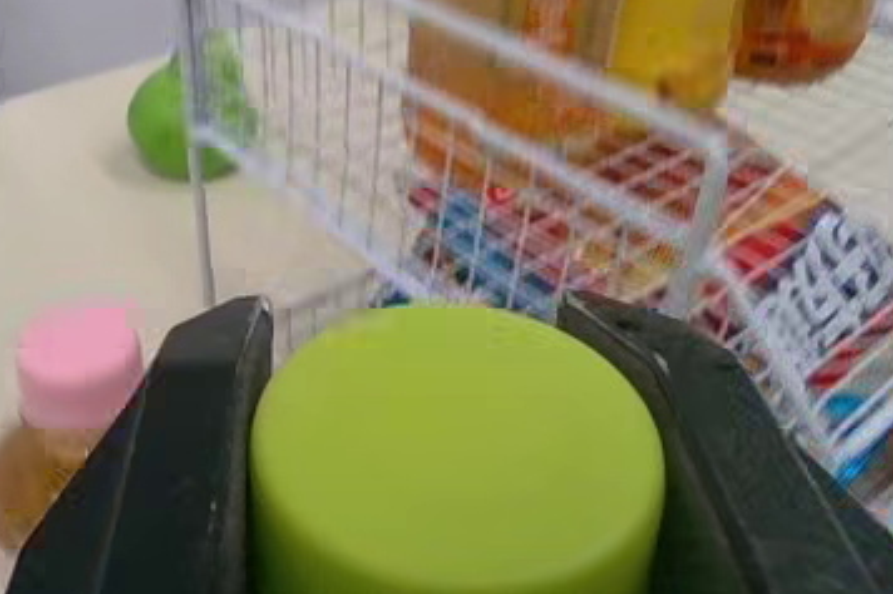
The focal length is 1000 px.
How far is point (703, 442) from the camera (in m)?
0.069
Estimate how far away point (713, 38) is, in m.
0.294
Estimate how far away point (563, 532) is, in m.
0.065
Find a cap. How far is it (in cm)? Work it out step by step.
Position in the image: (457, 464)
Endpoints: (254, 531), (655, 531)
Size in the image = 655 − 254 = 401 px
True size ≈ 2.7 cm
Depth = focal length × true size / size in the image = 1000 × 2.7 / 401 = 6.7 cm
